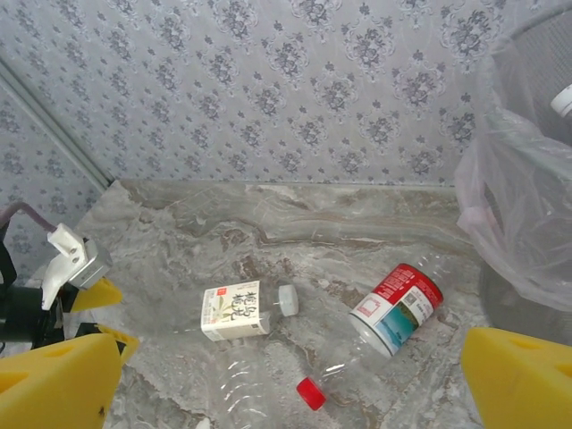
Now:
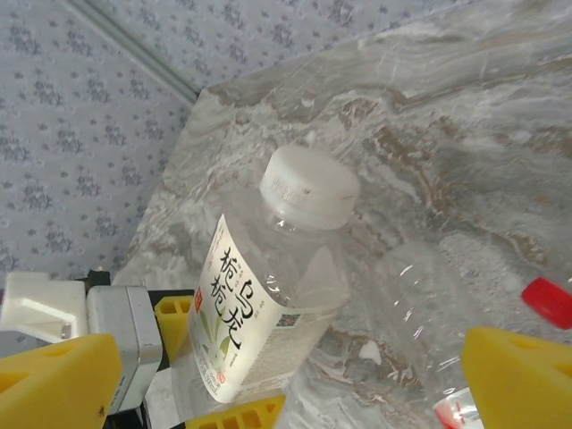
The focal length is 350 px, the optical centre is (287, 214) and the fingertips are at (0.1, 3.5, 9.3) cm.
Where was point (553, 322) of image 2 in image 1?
[310, 406]
